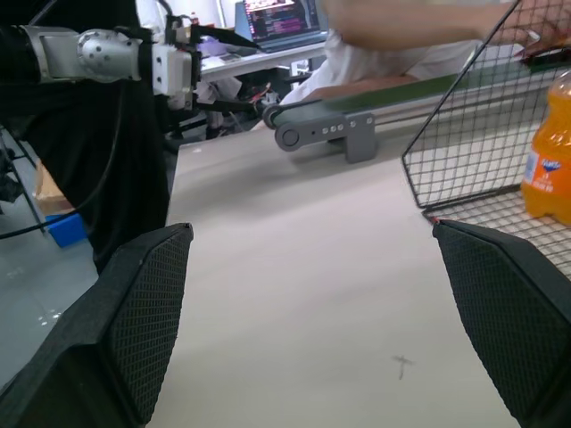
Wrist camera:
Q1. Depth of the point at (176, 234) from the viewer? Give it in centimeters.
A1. It's roughly 9.0cm from the lens.

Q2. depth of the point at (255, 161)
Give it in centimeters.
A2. Its depth is about 56.1cm.

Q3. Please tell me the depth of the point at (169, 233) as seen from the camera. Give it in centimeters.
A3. 8.9cm, roughly.

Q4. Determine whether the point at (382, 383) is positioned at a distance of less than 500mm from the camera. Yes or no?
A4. yes

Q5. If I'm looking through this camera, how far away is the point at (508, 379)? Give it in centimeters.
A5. Depth: 7.1cm.

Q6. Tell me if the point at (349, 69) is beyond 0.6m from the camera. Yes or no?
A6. yes

